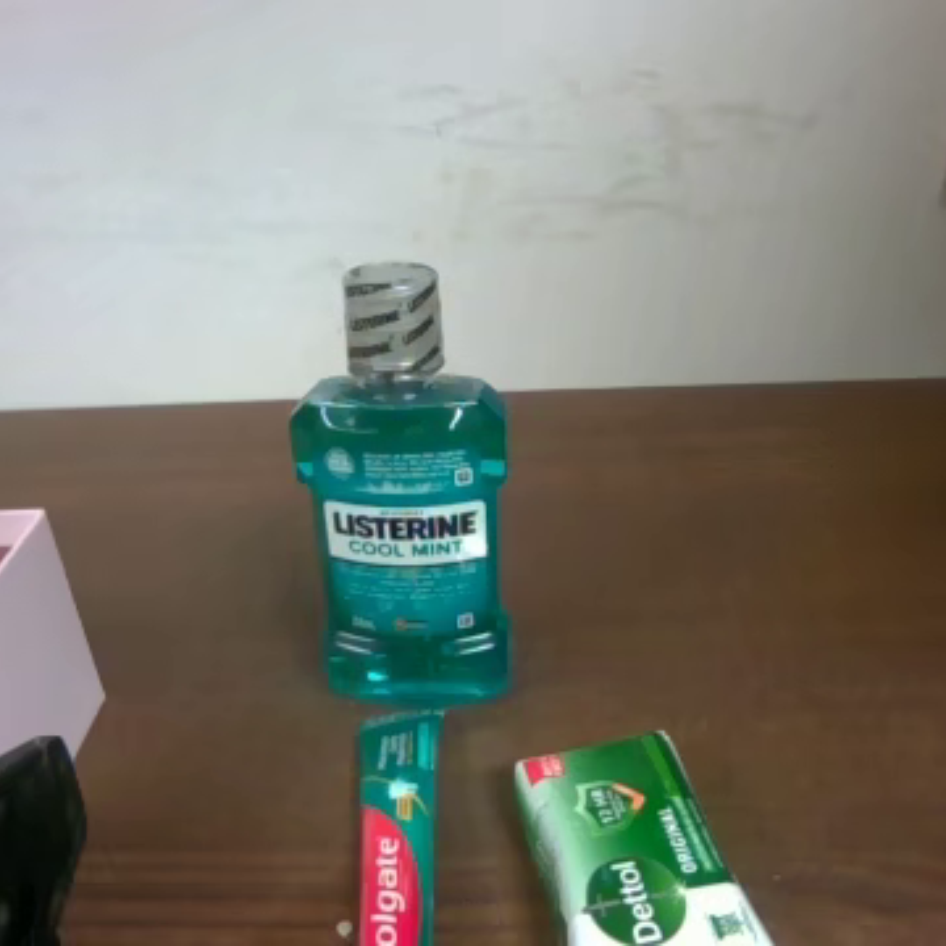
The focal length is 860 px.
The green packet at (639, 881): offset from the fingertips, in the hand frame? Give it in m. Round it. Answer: 0.04 m to the right, then 0.14 m down, then 0.11 m forward
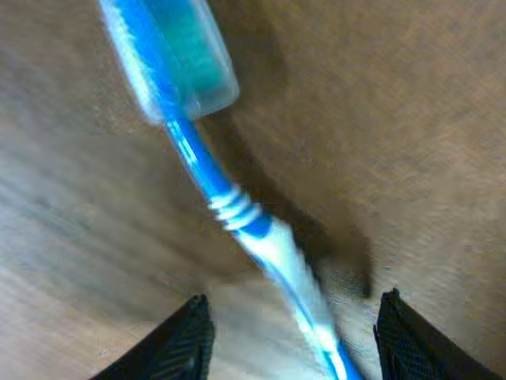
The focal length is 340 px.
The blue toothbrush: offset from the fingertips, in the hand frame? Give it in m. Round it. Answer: 0.03 m to the left, then 0.07 m up, then 0.02 m forward
